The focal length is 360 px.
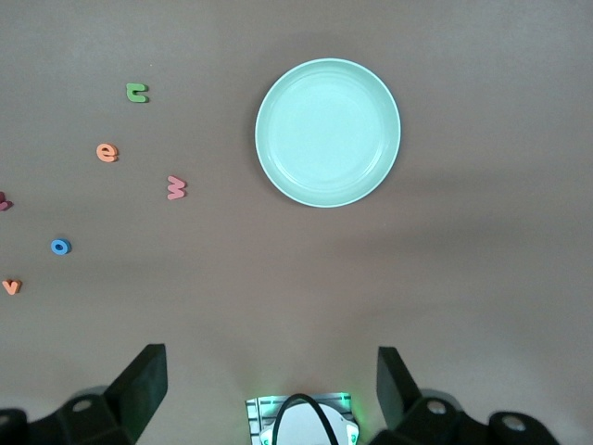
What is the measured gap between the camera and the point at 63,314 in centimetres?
59.5

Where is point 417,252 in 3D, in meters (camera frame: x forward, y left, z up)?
(0.571, -0.189, -0.046)

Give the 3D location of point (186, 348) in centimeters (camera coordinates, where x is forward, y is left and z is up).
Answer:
(62.2, 19.5, -21.6)

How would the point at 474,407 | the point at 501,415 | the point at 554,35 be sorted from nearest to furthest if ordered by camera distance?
the point at 501,415, the point at 554,35, the point at 474,407

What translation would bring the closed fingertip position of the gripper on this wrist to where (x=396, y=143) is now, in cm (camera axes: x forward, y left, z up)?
(33.0, -14.5, 17.1)

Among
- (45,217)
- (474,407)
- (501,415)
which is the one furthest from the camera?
(474,407)

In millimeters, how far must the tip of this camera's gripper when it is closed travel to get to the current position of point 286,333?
470

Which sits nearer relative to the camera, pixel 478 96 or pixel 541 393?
pixel 478 96

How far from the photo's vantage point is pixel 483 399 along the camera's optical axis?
0.674m

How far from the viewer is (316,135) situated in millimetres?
504

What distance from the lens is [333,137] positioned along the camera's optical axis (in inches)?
19.87

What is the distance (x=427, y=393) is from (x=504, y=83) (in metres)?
0.541

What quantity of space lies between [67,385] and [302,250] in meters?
0.499

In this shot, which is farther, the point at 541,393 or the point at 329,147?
the point at 541,393

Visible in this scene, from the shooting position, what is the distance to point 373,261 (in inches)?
22.65

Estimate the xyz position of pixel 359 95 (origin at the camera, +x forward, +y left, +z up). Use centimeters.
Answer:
(48.3, -8.1, 17.4)

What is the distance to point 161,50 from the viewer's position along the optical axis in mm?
467

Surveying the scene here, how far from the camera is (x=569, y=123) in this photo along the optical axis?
1.674 feet

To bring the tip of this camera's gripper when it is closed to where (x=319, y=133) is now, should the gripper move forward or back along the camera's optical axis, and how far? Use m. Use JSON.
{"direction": "forward", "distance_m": 0.338}

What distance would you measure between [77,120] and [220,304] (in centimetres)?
34.5

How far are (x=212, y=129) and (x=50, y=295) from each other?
0.388m

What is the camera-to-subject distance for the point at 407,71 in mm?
483

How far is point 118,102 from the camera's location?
0.487 m

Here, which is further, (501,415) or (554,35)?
(554,35)

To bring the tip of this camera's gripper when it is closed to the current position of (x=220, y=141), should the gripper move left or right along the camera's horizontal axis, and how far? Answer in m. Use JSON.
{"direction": "left", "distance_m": 0.100}

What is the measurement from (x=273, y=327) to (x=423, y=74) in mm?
454

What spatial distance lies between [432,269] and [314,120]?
0.305m
